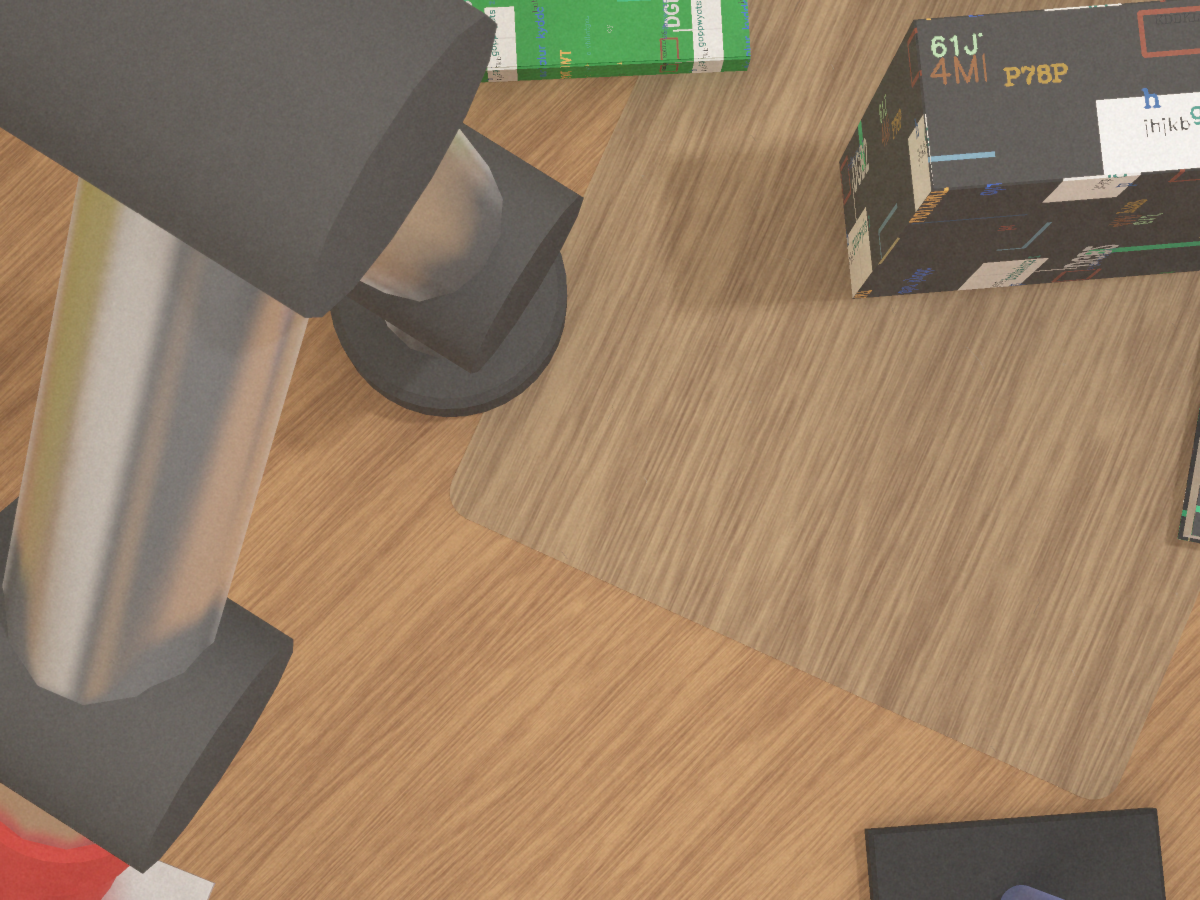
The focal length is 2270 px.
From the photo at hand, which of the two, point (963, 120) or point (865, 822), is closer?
point (963, 120)

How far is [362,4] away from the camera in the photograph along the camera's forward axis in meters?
0.462

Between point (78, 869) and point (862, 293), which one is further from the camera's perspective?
point (862, 293)

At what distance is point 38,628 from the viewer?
1.935 feet

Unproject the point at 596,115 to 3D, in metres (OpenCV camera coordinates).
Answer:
(-0.002, -0.148, 1.002)

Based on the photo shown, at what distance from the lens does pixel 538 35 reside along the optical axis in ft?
3.231

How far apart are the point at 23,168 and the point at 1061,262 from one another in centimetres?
45.0

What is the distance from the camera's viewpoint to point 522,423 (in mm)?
985

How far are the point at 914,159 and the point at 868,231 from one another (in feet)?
0.394

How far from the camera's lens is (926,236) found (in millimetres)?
867

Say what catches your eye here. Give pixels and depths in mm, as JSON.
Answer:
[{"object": "box", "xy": [1029, 151], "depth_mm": 789}]

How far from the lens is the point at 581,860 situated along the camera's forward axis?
0.965 meters

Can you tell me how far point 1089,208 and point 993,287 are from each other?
6.17 inches

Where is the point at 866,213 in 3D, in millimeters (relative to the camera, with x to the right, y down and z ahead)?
(110, -98, 935)

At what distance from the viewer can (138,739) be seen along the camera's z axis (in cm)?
60.1

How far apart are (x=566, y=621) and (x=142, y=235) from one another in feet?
1.661

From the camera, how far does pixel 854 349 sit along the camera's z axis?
992 mm

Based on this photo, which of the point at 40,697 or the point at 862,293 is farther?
the point at 862,293
